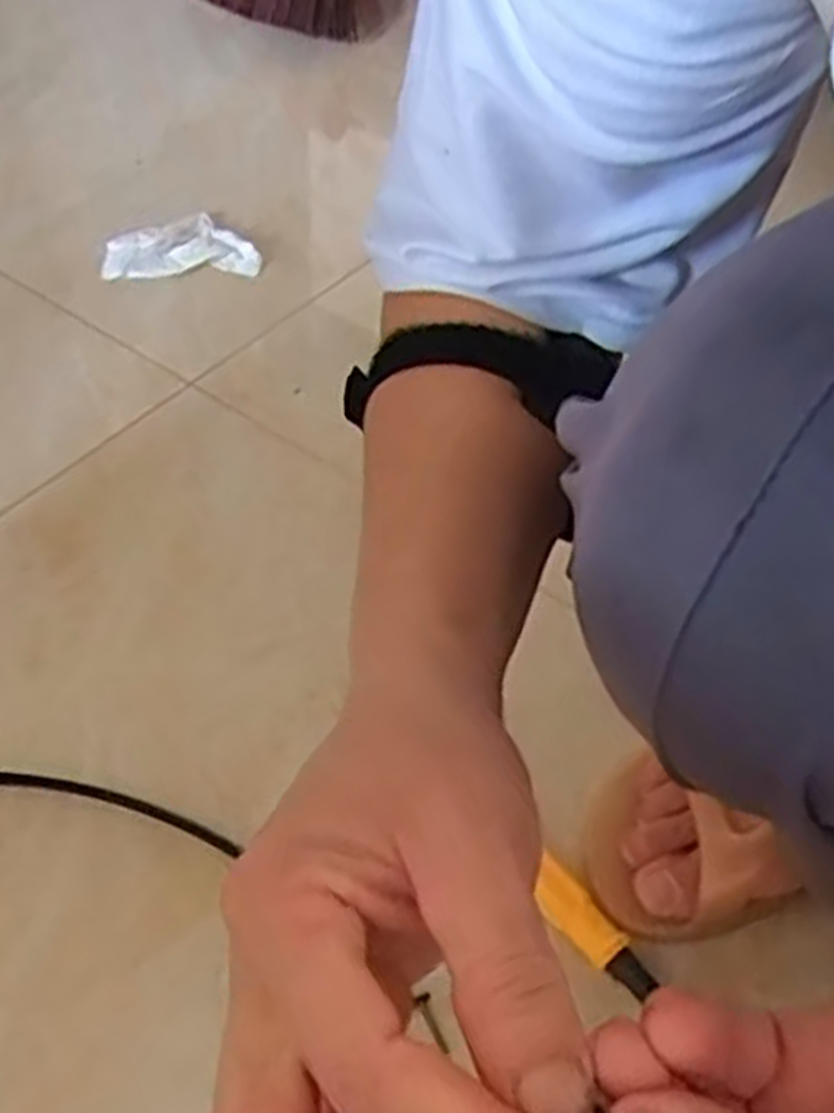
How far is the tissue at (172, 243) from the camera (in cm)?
84.2
